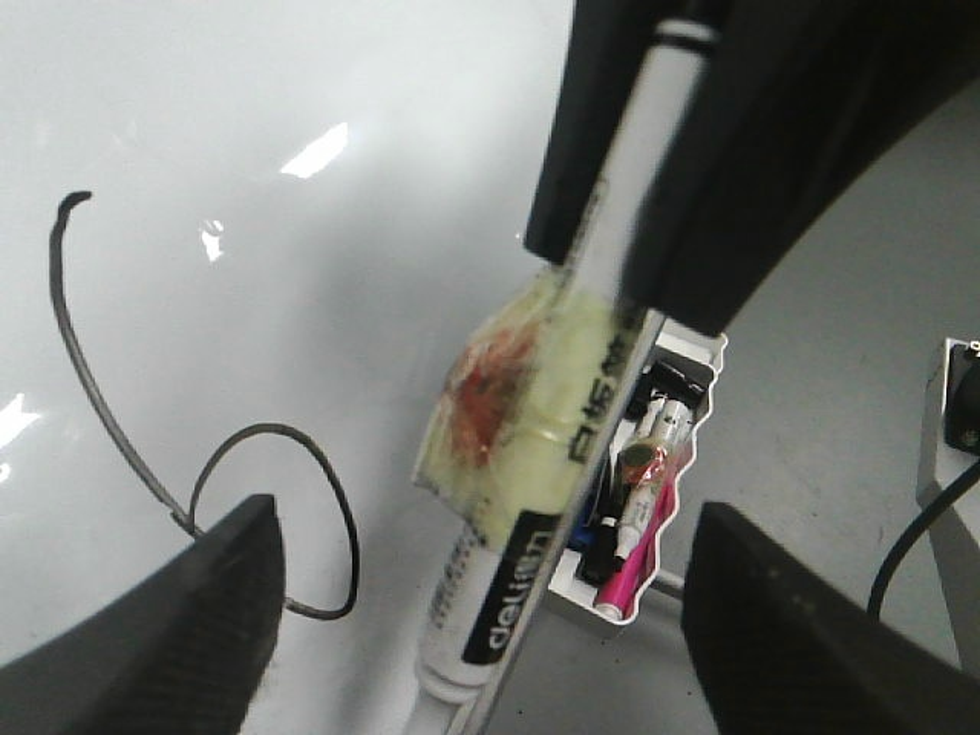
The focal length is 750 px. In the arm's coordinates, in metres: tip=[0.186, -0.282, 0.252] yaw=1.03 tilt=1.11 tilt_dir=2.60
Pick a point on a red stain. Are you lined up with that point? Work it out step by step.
Red stain: at (487, 401)
Where the gripper would land, going straight down: (488, 551)
Offset right in the picture ≈ -0.001 m
Offset up in the picture ≈ 0.013 m
Picture right, in the arm's axes = (cos(yaw), sin(yaw)) = (cos(1.03), sin(1.03)) = (0.515, 0.857)
Picture up, in the arm's axes = (-sin(yaw), cos(yaw)) = (-0.857, 0.515)
Move = offset right * picture right + offset up * picture up = -0.001 * (0.515, 0.857) + 0.013 * (-0.857, 0.515) = (-0.012, 0.006) m
New position = tip + move = (0.186, -0.282) + (-0.012, 0.006) = (0.174, -0.276) m
Length of the move = sqrt((-0.012)^2 + 0.006^2) = 0.013 m
Lined up (within 0.02 m)? 0.013 < 0.02, so yes
